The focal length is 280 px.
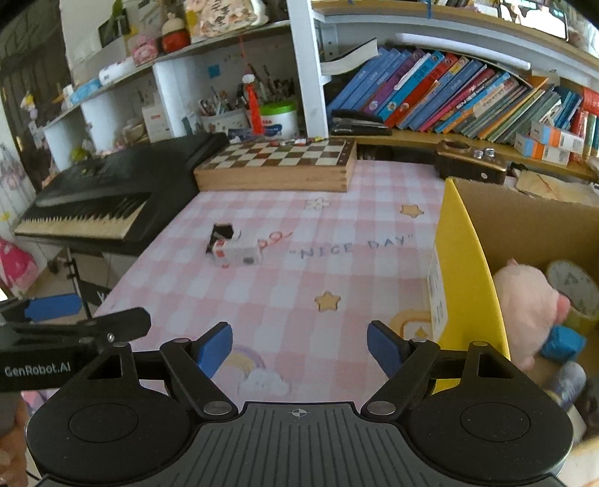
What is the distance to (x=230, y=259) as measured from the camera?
1.058ft

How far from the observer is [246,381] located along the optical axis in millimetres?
220

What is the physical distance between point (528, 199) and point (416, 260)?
0.485ft

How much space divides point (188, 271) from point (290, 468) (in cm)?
32.9

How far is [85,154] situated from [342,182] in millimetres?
1069

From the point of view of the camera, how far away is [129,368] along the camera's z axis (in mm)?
64

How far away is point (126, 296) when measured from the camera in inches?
12.37

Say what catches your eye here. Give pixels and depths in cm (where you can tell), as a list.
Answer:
- tape roll [575,292]
- yellow cardboard box [462,270]: 16.2 cm
- pink plush pig [528,300]: 15.0 cm
- white box [238,255]: 31.9 cm

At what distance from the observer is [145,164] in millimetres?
574

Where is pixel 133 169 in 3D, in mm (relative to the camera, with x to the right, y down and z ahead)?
(-411, -219, 572)

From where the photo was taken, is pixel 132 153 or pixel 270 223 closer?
pixel 270 223

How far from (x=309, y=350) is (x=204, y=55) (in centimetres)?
91.5

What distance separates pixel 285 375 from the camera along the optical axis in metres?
0.22

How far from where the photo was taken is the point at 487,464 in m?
0.03

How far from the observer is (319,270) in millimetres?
310

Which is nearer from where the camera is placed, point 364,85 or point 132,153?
point 364,85

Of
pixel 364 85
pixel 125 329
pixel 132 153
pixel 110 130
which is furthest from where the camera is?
pixel 110 130

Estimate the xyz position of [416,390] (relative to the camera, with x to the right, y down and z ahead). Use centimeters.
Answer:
(3.0, 3.4, 6.2)
